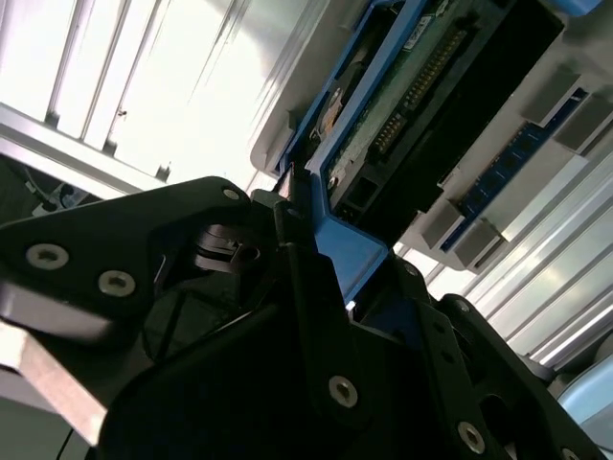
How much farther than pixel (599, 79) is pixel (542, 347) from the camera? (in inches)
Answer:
From the camera, pixel (542, 347) is more distant than pixel (599, 79) by 5.6in.
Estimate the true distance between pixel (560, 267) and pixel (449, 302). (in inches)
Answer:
The 3D distance between pixel (560, 267) and pixel (449, 302) comes to 11.1in.
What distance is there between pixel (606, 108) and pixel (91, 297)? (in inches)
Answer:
distance from pixel (606, 108) to pixel (91, 297) is roughly 12.2in
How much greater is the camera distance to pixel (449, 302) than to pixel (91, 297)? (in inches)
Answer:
The front-to-back separation from pixel (91, 297) back to pixel (449, 302) is 2.3in.
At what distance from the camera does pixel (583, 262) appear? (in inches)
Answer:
From where the picture was taken, pixel (583, 262) is about 13.2in away.
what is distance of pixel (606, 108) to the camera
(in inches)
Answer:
In this image, the depth of pixel (606, 108) is roughly 9.6in.
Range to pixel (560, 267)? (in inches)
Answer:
The range from the camera to pixel (560, 267) is 13.3in.
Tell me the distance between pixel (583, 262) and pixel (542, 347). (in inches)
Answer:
Straight-line distance, pixel (583, 262) to pixel (542, 347): 4.2in.
